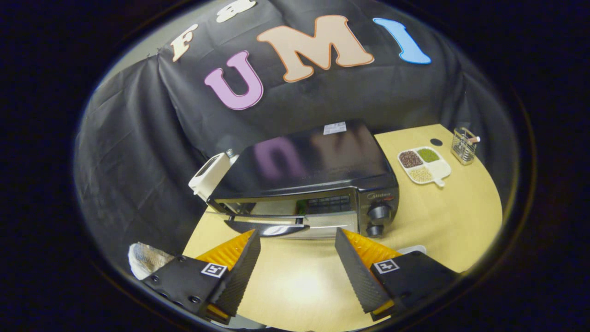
1. Find the depth of the white divided dish at (424, 166). A rough figure will do.
Somewhere near 13 in.
2. Which is closer to the camera if you compare the point at (312, 187) and the point at (391, 239)?
The point at (312, 187), I think.
3. Is the point at (309, 127) nearer to the point the photo was taken from than the point at (306, 101)?
no
4. How far is the point at (306, 163) from where the picture was taken? A rough figure will do.
It's roughly 10 in from the lens.
5. How far does the point at (378, 105) lie from the point of view of this shot? A rough figure will do.
The depth is 19 in.
